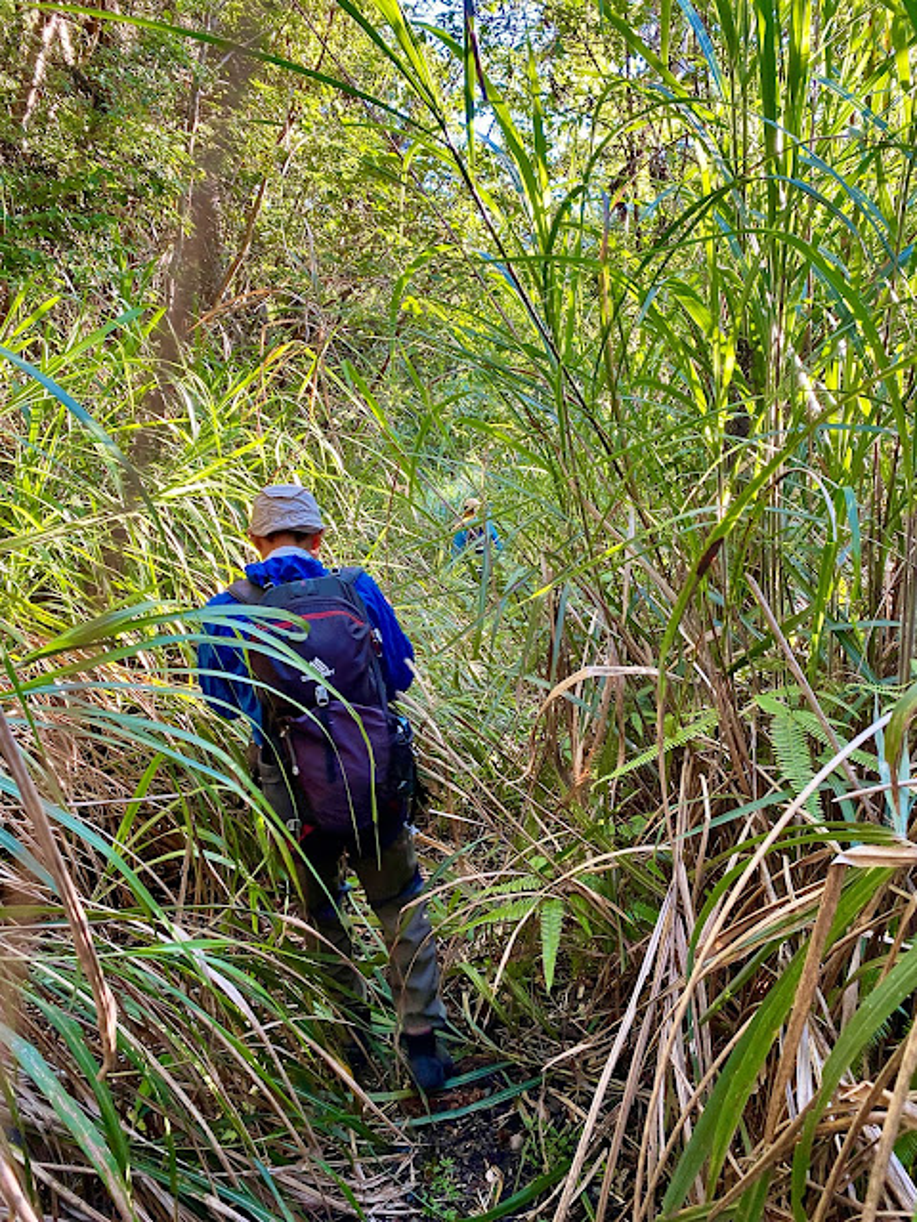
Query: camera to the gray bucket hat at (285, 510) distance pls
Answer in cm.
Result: Estimated at 350 cm.
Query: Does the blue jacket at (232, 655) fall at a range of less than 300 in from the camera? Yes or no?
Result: yes
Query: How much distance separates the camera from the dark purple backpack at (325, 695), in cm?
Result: About 308 cm from the camera.
